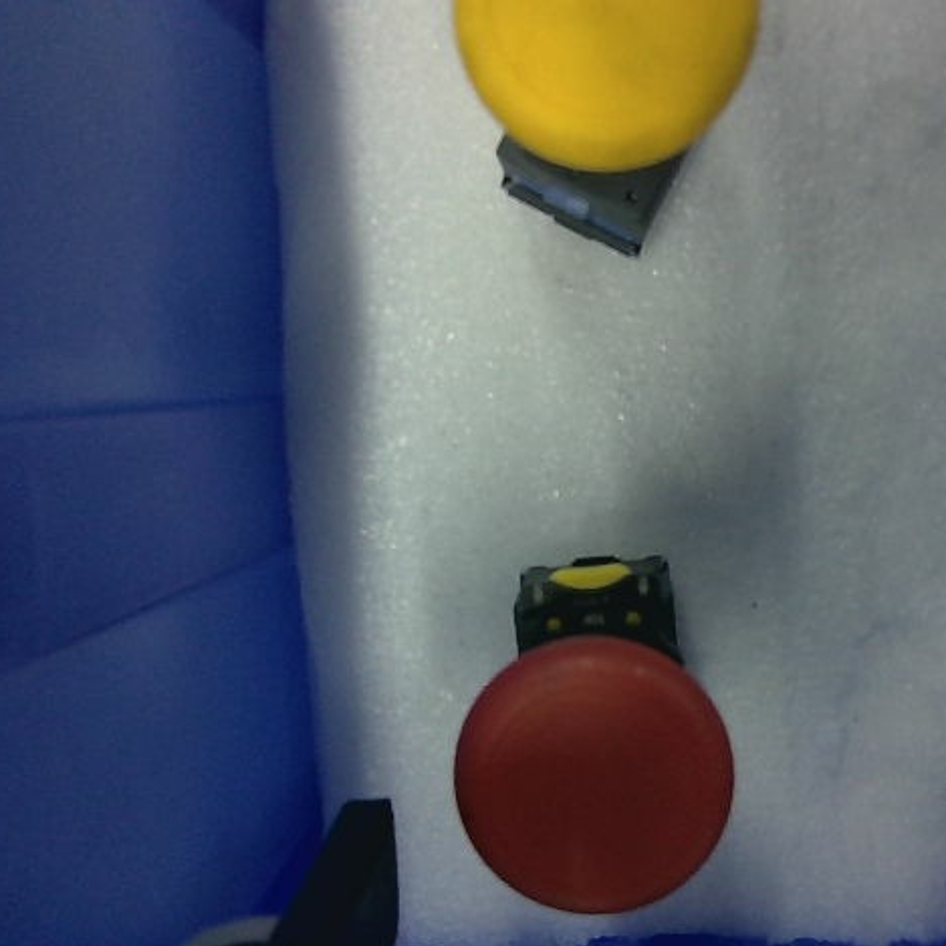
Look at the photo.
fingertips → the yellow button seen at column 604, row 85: 11.7 centimetres.
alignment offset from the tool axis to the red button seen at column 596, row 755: 1.2 centimetres left; 2.5 centimetres up.
